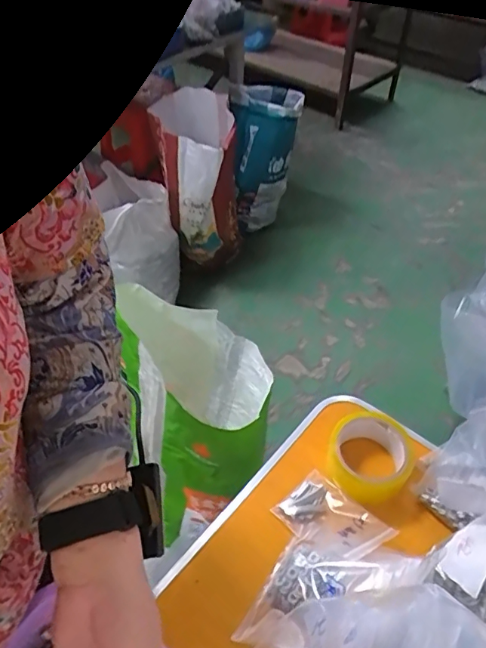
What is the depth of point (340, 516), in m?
0.54
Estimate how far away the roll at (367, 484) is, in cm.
58.9
